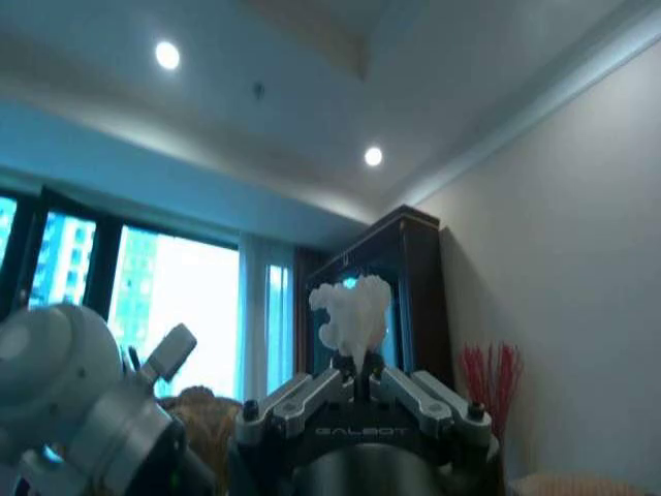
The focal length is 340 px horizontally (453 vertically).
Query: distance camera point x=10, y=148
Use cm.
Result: 213.7 cm
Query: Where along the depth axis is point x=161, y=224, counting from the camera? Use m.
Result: 3.227 m
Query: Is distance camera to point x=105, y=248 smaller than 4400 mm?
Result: Yes
